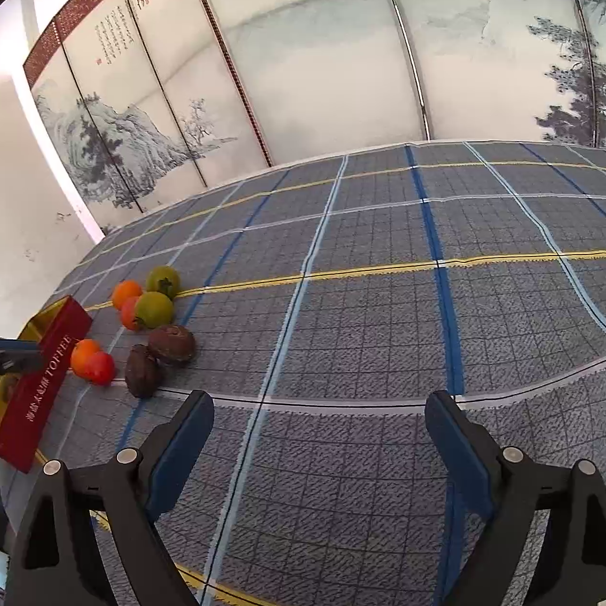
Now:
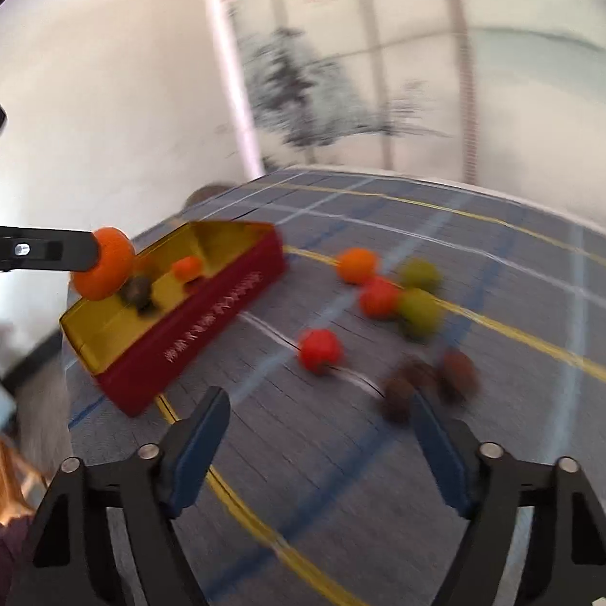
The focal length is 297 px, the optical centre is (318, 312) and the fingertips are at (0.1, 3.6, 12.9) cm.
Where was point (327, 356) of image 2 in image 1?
[103, 374]
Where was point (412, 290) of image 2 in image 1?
[141, 297]
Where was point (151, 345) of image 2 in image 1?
[15, 414]
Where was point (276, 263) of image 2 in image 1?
[81, 322]
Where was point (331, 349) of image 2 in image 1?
[104, 367]
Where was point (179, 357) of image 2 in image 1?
[36, 416]
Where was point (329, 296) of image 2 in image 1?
[116, 329]
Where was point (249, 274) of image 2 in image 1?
[62, 339]
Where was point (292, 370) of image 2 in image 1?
[94, 394]
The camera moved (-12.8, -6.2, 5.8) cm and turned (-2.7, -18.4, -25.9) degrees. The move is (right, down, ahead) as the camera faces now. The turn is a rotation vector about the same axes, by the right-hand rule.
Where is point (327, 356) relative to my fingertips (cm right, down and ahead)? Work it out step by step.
Match in image 1: (103, 374)
Lens distortion: too large to triangulate
Estimated depth ~ 19.8 cm
Right of the camera = (x - centre x) * depth / focal length = (327 - 318) * 19.8 / 297 = 0.6 cm
Down from the camera = (y - centre y) * depth / focal length = (356 - 312) * 19.8 / 297 = 2.9 cm
From the fingertips = (right, down, depth) - fingertips = (0.6, 2.9, 19.8) - (0.1, 3.6, 12.9) = (0.5, -0.7, 6.9) cm
Would the fingertips close on that exact spot? no
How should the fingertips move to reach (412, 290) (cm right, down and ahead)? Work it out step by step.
Match in image 1: (141, 297)
Lens distortion: too large to triangulate
Estimated depth ~ 21.7 cm
Right of the camera ~ 7.1 cm
Down from the camera ~ -1.6 cm
From the fingertips = (right, down, depth) - fingertips = (7.1, -1.6, 21.7) - (0.1, 3.6, 12.9) = (7.0, -5.2, 8.8) cm
Would the fingertips close on that exact spot? no
